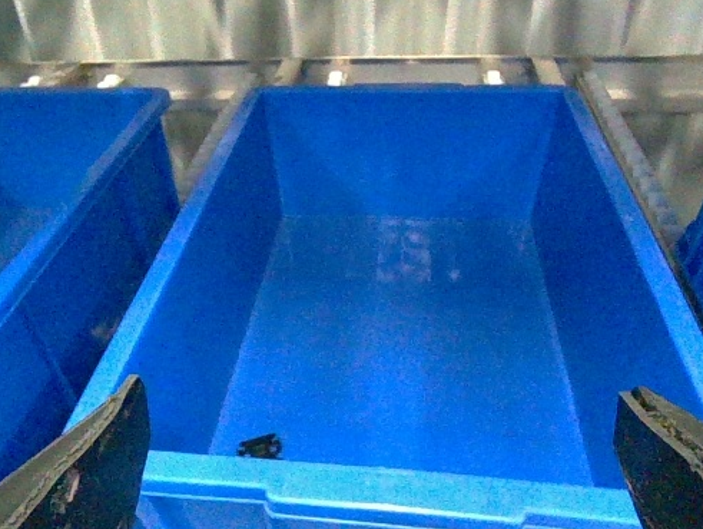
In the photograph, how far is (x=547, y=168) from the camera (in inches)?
26.35

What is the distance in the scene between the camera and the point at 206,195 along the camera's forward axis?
1.622 ft

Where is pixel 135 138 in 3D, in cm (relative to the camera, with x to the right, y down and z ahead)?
(-21.4, -12.5, 55.8)

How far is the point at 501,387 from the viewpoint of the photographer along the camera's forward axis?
529 millimetres

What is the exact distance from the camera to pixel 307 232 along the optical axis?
28.73 inches

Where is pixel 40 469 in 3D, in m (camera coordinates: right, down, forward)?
(-0.041, 0.027, 0.073)

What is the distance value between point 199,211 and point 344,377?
0.20 m

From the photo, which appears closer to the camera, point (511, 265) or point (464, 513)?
point (464, 513)

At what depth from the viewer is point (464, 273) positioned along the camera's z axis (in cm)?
66.0

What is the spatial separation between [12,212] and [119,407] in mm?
833

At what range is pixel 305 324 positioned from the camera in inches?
23.51

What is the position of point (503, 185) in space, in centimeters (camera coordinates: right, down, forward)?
(18.6, -9.7, 71.2)

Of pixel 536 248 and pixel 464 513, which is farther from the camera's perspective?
pixel 536 248

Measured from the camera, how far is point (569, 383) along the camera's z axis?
0.53 meters

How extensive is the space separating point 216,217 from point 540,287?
35.8 centimetres

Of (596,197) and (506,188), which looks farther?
(506,188)

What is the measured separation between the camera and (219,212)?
0.52 metres

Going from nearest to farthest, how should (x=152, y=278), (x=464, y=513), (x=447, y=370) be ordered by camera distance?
(x=464, y=513)
(x=152, y=278)
(x=447, y=370)

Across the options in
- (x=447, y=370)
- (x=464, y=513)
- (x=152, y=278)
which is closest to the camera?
(x=464, y=513)

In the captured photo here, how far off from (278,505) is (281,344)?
307 mm

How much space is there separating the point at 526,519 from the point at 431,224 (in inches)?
20.21

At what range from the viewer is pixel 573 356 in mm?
530

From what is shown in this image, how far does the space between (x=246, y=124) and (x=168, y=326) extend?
290 mm
